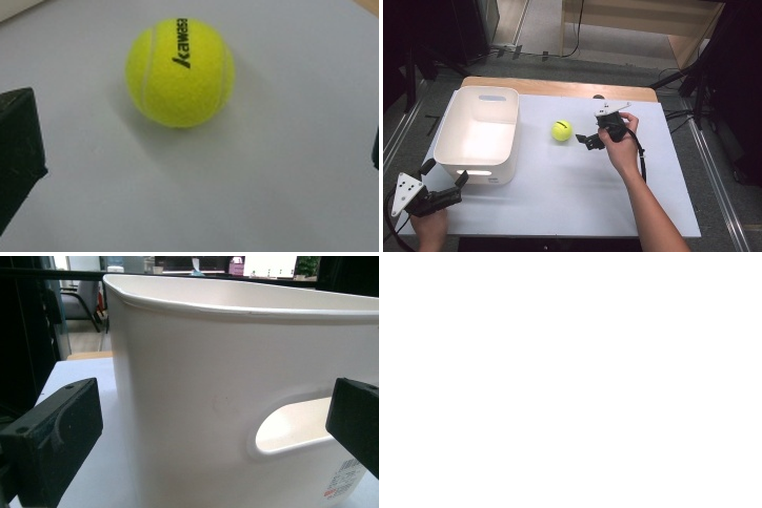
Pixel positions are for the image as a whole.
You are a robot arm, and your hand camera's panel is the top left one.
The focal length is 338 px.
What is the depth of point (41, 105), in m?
0.235
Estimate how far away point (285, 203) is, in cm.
20.5
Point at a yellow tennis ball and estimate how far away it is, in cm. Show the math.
Location: (181, 73)
Endpoints: (180, 19), (180, 127)
Size in pixels = 127 − 19 = 108 px
True size ≈ 6.2 cm
Depth = focal length × true size / size in pixels = 338 × 6.2 / 108 = 19.4 cm
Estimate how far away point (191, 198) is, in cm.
20.5
